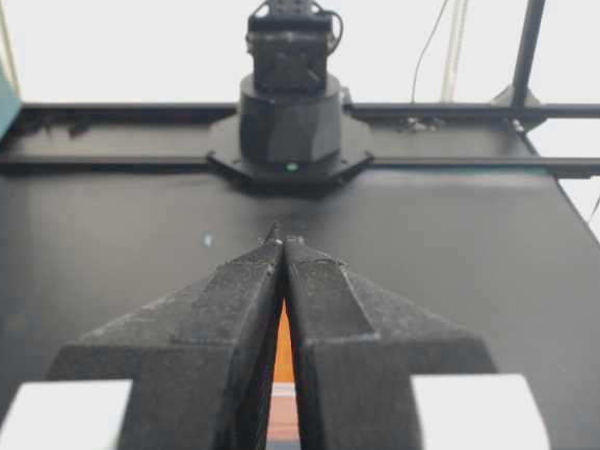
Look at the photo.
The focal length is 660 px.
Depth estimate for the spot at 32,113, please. 83.8 centimetres
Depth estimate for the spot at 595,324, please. 48.9 centimetres
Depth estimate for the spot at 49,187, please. 66.9 centimetres
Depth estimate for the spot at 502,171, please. 71.4 centimetres
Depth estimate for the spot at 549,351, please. 46.1 centimetres
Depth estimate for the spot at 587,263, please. 56.1 centimetres
